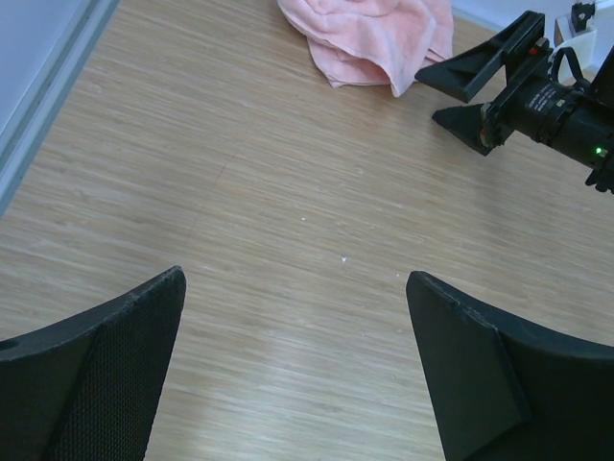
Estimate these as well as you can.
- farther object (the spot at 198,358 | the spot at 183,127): The spot at 183,127
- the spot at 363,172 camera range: 457 mm
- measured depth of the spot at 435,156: 488 mm
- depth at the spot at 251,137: 436 mm
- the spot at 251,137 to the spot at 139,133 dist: 122 mm
